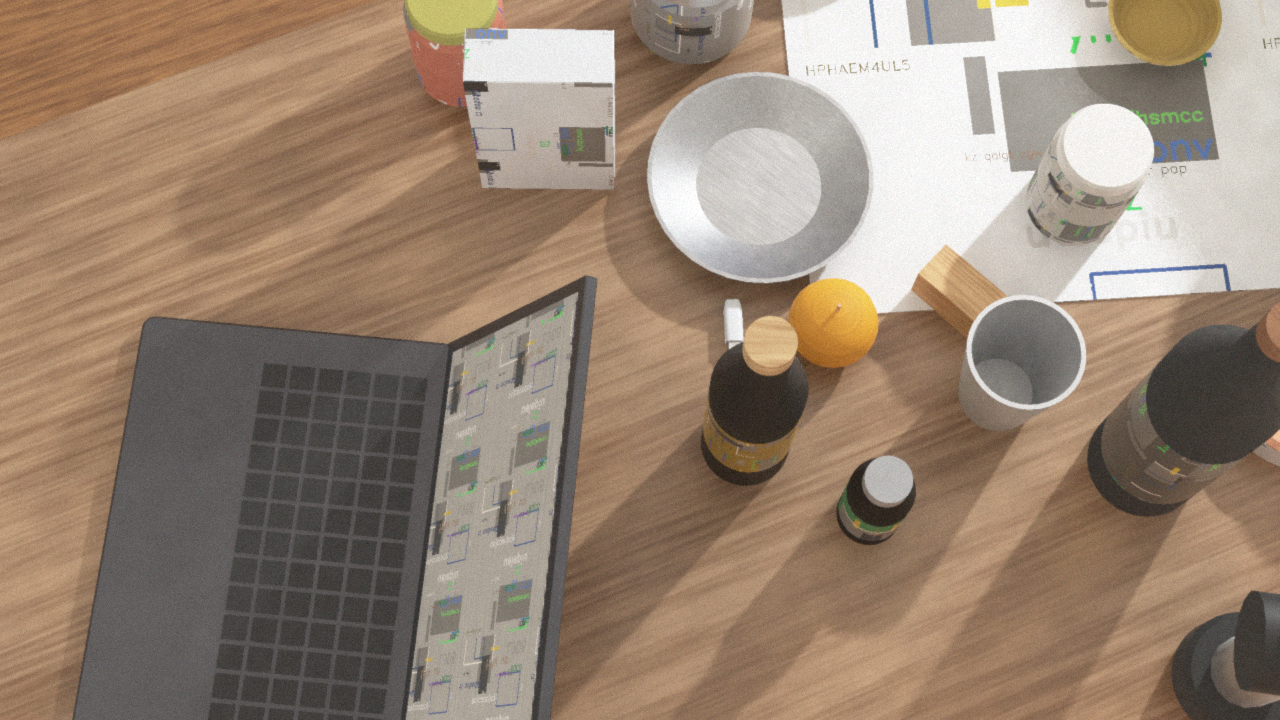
Question: How far off is the plate seen at x=760, y=177 from whoever took this picture in m?
Answer: 1.34 m or so.

Question: Check whether the distance from the camera to the bottle seen at x=754, y=404 is below 0.54 m.
Answer: no

Question: Can you measure the plug seen at x=733, y=322 to the spot at pixel x=667, y=249 in m?
Answer: That's roughly 0.07 m.

Question: How far away does the plug seen at x=733, y=322 sit from the point where this was shot in m?
Answer: Close to 1.30 m.

Question: What is the distance between the camera and the jar seen at x=1089, y=174 in m?
Answer: Around 1.23 m.

Question: Estimate how far from the lens the spot at pixel x=259, y=477 is. Give it in m.
Answer: Its depth is about 1.26 m.

